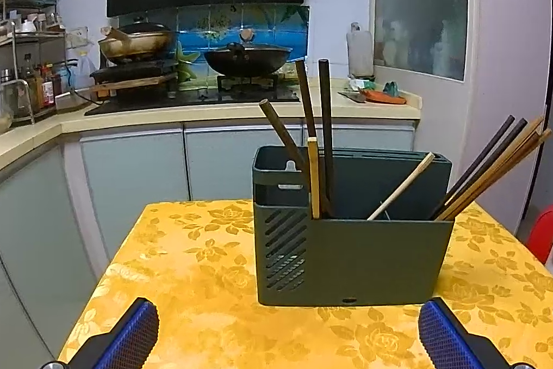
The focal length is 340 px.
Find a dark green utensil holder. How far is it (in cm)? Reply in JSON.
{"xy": [345, 258], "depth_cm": 33.8}
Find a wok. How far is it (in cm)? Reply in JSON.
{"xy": [236, 59], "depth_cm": 101.7}
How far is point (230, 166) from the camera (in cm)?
103.5
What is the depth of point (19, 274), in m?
0.678
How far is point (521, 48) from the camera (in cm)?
66.9
